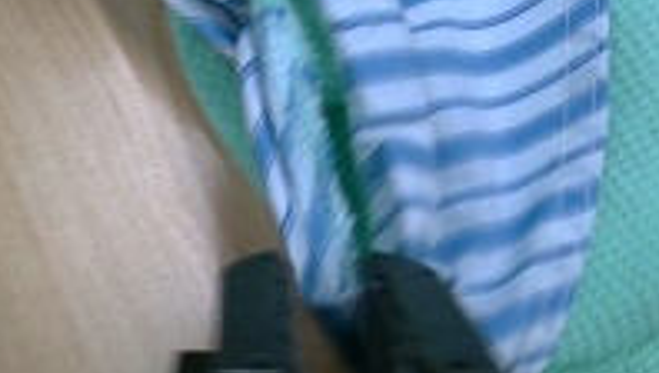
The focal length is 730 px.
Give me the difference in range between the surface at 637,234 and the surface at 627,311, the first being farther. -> About 23 millimetres further away.
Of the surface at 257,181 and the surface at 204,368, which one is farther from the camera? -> The farther one is the surface at 257,181.
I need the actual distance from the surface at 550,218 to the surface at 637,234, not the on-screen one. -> Close to 41 millimetres.
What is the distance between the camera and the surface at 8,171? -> The surface at 8,171 sits about 126 millimetres away.
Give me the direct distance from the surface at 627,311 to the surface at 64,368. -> Estimated: 91 millimetres.
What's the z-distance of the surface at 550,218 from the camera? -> Maybe 107 millimetres.
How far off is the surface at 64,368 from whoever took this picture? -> It's about 114 millimetres away.
